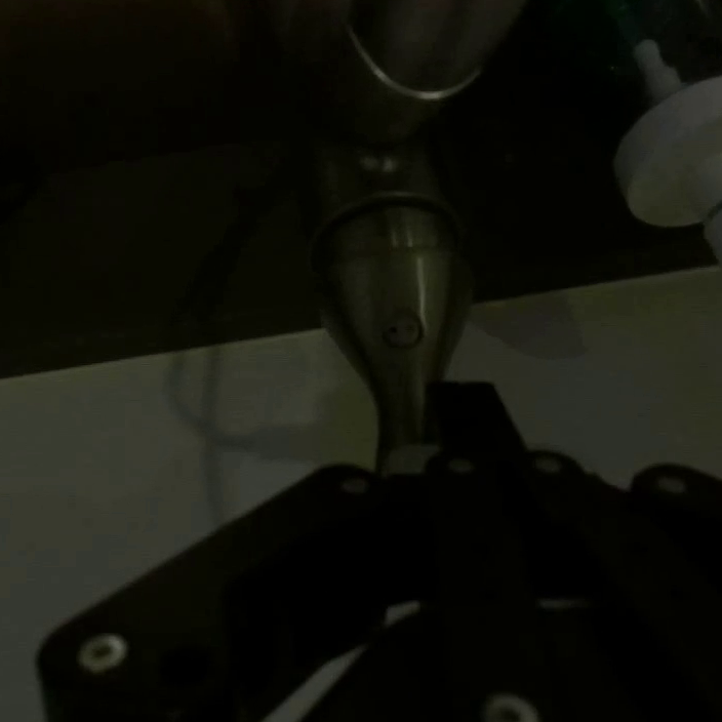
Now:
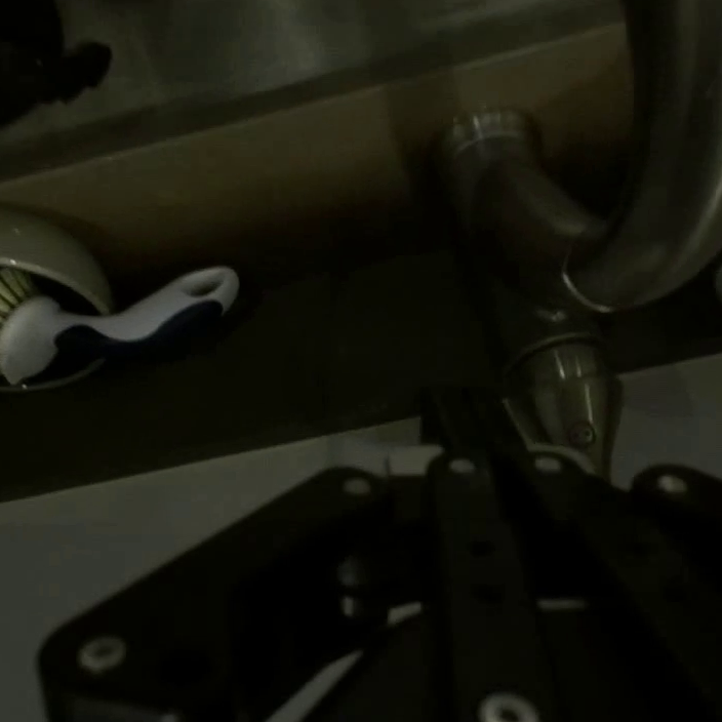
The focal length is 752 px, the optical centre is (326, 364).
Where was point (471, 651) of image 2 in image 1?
on the gripper
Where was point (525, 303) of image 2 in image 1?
[343, 148]
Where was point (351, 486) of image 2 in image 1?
on the gripper
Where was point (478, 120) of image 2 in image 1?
out of view
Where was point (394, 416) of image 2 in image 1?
[203, 342]
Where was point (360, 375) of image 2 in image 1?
[164, 287]
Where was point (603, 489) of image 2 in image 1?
on the gripper
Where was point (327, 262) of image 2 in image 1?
[132, 138]
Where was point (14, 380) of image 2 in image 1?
out of view
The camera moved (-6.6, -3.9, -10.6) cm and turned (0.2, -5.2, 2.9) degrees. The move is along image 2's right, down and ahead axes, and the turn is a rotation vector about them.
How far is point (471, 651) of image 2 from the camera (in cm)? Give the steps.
In image 1: it moves with the camera, so can't triangulate
Estimated depth ≈ 7.7 cm
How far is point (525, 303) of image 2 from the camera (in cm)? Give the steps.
In image 1: (343, 148)
Lens distortion: small
Corrected for the turn = (343, 148) rotated by (-0.2, 5.2, -2.9) degrees = (401, 147)
Disparity in y = 147 - 303 = -156 px
Pixels from centre = 147 - 364 = -217 px
Depth = (focal length * move down - pixels from centre * move ahead) / disparity = (752 * (-3.9) - (-217) * (-10.6)) / (-156) = (-2932.8 - 2300.2) / (-156) = -5233 / (-156) = 33.5 cm
